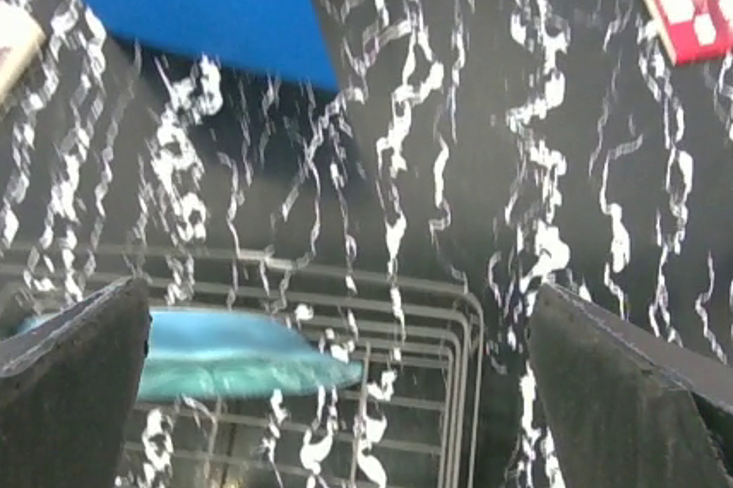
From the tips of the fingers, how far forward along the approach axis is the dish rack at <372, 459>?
3.9 inches.
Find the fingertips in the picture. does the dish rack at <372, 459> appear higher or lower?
Lower.
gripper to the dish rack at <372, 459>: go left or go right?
Right.
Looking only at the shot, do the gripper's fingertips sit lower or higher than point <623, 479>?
Higher.
